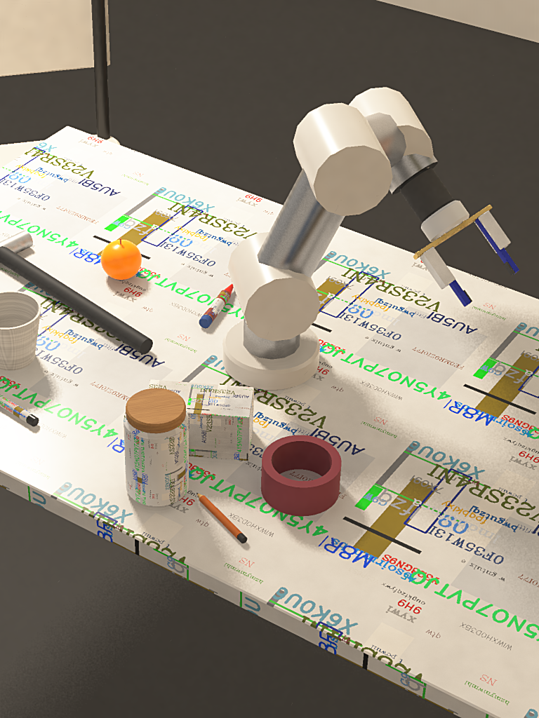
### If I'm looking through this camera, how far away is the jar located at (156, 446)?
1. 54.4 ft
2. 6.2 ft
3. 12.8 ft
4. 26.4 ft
2. 6.2 ft

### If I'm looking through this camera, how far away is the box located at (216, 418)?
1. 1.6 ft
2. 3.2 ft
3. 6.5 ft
3. 6.5 ft

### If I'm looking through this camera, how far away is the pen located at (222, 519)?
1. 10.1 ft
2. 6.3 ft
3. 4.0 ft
2. 6.3 ft

